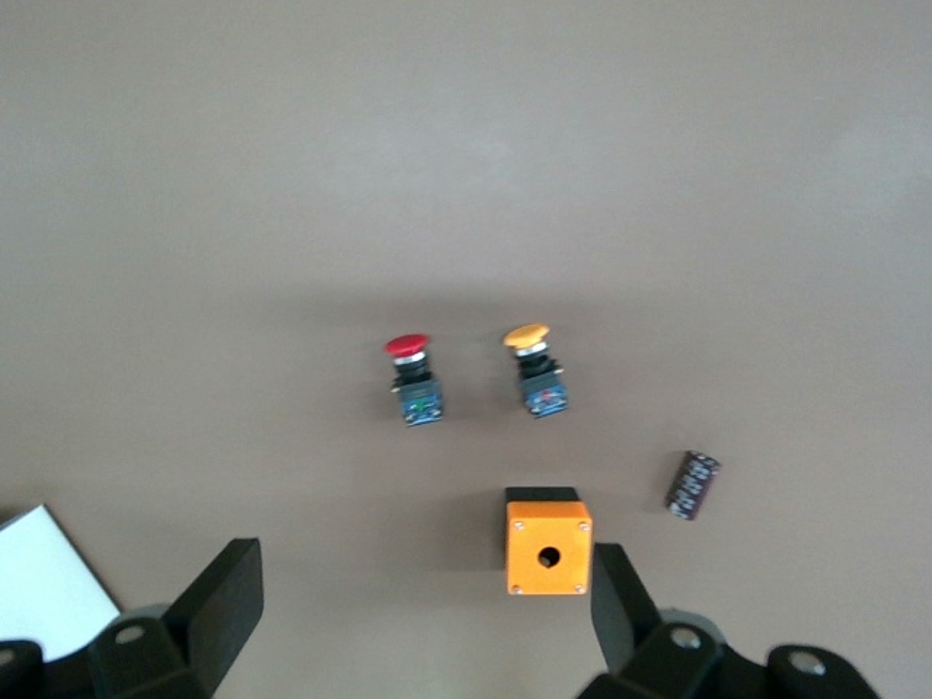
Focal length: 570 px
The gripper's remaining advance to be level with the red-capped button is 34.3 cm.
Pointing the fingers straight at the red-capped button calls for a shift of 4.3 cm left and 2.6 cm up.
